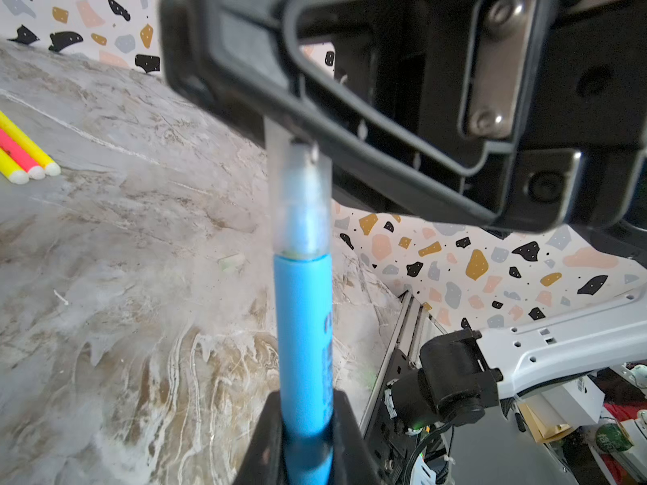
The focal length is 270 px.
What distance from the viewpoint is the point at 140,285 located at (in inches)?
11.20

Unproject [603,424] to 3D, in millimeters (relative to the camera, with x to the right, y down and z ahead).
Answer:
(686, 418, 681)

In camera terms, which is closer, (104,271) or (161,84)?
(104,271)

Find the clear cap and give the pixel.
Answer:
(300, 201)

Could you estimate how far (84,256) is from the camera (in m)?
0.27

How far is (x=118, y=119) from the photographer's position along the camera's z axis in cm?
42.8

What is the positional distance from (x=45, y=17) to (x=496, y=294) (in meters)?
0.95

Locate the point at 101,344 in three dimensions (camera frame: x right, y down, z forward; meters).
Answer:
(-0.198, 0.085, 0.230)

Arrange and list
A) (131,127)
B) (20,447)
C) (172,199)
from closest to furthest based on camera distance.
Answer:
1. (20,447)
2. (172,199)
3. (131,127)

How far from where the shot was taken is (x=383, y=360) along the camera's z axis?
457 millimetres

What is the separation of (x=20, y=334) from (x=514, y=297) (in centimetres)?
76.2

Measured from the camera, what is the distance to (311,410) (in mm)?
65

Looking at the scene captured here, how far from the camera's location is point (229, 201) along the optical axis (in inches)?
18.48

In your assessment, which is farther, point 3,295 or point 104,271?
point 104,271

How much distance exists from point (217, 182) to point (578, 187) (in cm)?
48.9

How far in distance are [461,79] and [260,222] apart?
0.44m

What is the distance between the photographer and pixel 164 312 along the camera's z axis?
0.28 m

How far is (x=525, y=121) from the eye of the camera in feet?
0.25
